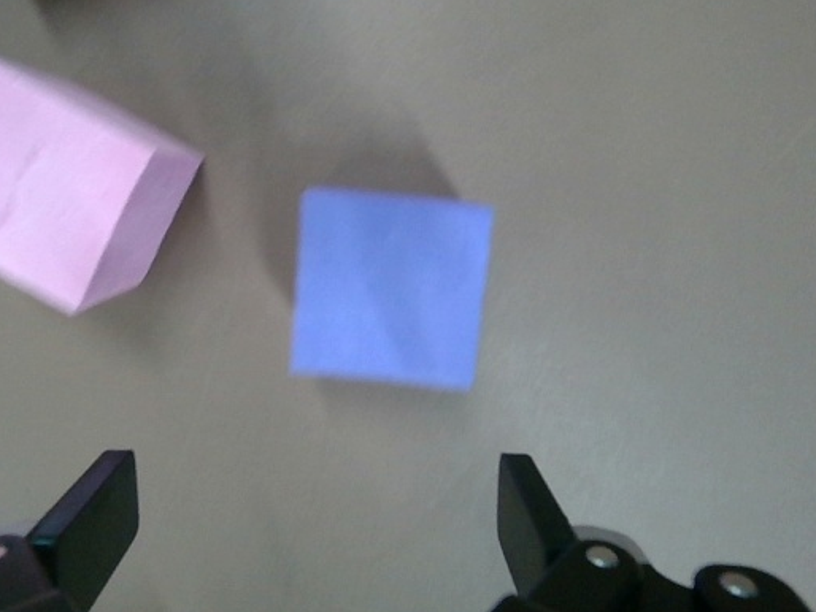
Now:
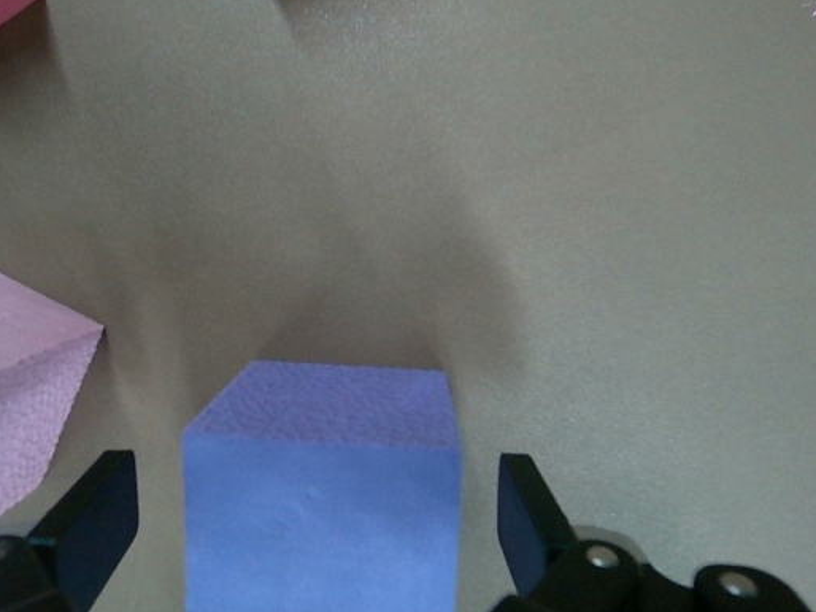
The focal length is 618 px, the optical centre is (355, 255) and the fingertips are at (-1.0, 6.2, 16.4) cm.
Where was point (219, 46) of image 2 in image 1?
out of view
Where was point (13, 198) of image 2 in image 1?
[135, 52]
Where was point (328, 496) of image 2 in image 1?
[399, 240]
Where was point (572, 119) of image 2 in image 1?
[565, 18]
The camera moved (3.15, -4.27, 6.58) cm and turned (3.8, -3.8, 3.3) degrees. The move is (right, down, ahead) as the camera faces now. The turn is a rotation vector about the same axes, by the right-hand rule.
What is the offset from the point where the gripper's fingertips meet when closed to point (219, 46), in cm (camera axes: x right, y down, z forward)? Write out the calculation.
Same point in image 1: out of view, so can't triangulate
Depth by eye ≈ 18.3 cm
Right of the camera = (x − centre x) × depth / focal length = (219 − 355) × 18.3 / 618 = -4.0 cm
Down from the camera = (y − centre y) × depth / focal length = (46 − 255) × 18.3 / 618 = -6.2 cm
From the fingertips = (right, down, depth) − fingertips = (-4.0, -6.2, 18.3) − (-1.0, 6.2, 16.4) = (-3.0, -12.4, 1.9) cm
Is that point where the fingertips would close? no
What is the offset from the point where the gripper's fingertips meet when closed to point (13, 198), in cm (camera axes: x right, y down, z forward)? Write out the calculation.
Same point in image 1: (135, 52)
Lens distortion: small
With the camera's turn undone = (135, 52) rotated by (-3.8, 3.8, -3.3) degrees = (174, 111)
Shift in x = 174 − 13 = 161 px
Pixels from centre = 174 − 355 = -181 px
Depth = (focal length × move right − pixels from centre × move ahead) / shift = (618 × 3.15 − (-181) × 6.58) / 161 = (1946.7 − (-1190.98)) / 161 = 3137.68 / 161 = 19.5 cm
Right of the camera = (x − centre x) × depth / focal length = (13 − 355) × 19.5 / 618 = -10.8 cm
Down from the camera = (y − centre y) × depth / focal length = (198 − 255) × 19.5 / 618 = -1.8 cm
From the fingertips = (right, down, depth) − fingertips = (-10.8, -1.8, 19.5) − (-1.0, 6.2, 16.4) = (-9.8, -8.0, 3.1) cm
Is that point where the fingertips would close? no
